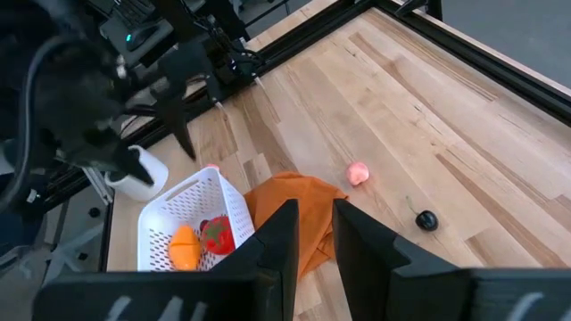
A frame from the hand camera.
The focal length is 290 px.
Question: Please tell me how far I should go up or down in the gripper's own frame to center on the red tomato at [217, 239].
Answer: 19.4 centimeters down

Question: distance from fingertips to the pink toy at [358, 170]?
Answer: 31.2 centimeters

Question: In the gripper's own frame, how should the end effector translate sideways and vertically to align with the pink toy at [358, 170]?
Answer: 8.4 centimeters right; 10.2 centimeters down

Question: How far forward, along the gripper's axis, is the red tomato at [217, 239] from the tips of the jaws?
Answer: 25.0 centimeters

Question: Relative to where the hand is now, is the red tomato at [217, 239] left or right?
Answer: left

